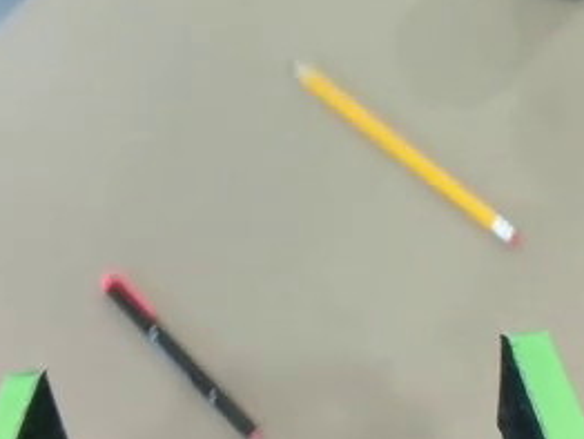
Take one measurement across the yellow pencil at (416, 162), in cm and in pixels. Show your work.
Actual size ~ 18.2 cm
Endpoints: (295, 66), (517, 241)
Apparent size = sqrt((517 - 295)**2 + (241 - 66)**2) = 283 px
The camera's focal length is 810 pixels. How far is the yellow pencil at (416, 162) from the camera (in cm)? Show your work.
Depth = focal length * actual size / apparent size = 810 * 18.2 / 283 = 52.1 cm
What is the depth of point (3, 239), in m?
0.515
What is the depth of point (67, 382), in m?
0.480
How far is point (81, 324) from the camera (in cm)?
49.1
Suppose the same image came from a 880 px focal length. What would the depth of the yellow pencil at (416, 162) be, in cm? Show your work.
Depth = focal length * actual size / apparent size = 880 * 18.2 / 283 = 56.6 cm
